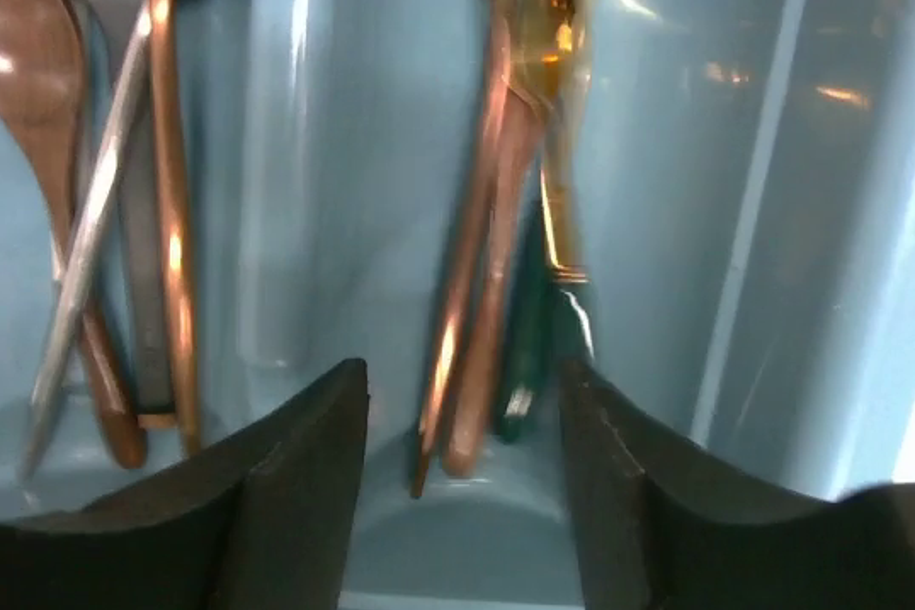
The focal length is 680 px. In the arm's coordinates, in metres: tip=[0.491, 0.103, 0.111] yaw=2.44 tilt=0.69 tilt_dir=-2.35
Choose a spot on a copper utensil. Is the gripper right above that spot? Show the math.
Copper utensil: pixel (12, 22)
Where the gripper would land: (457, 309)
Error right in the picture ≈ -0.111 m
Error up in the picture ≈ 0.082 m
Picture right, in the arm's axes = (cos(yaw), sin(yaw)) = (cos(2.44), sin(2.44)) = (-0.764, 0.645)
Picture up, in the arm's axes = (-sin(yaw), cos(yaw)) = (-0.645, -0.764)
Move = error right · picture right + error up · picture up = -0.111 · (-0.764, 0.645) + 0.082 · (-0.645, -0.764) = (0.032, -0.134) m
Target = tip + move = (0.491, 0.103) + (0.032, -0.134) = (0.523, -0.031) m
Length of the move = √(0.032² + (-0.134)²) = 0.138 m
Lined up (within 0.02 m)? 0.138 ≥ 0.02, so no
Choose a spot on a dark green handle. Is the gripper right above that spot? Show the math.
Dark green handle: pixel (526, 362)
Where the gripper would land: (457, 309)
Error right in the picture ≈ 0.021 m
Error up in the picture ≈ -0.017 m
Picture right, in the arm's axes = (cos(yaw), sin(yaw)) = (cos(2.44), sin(2.44)) = (-0.764, 0.645)
Picture up, in the arm's axes = (-sin(yaw), cos(yaw)) = (-0.645, -0.764)
Move = error right · picture right + error up · picture up = 0.021 · (-0.764, 0.645) + (-0.017) · (-0.645, -0.764) = (-0.005, 0.027) m
Target = tip + move = (0.491, 0.103) + (-0.005, 0.027) = (0.486, 0.130) m
Length of the move = √((-0.005)² + 0.027²) = 0.027 m
Lined up (within 0.02 m)? 0.027 ≥ 0.02, so no
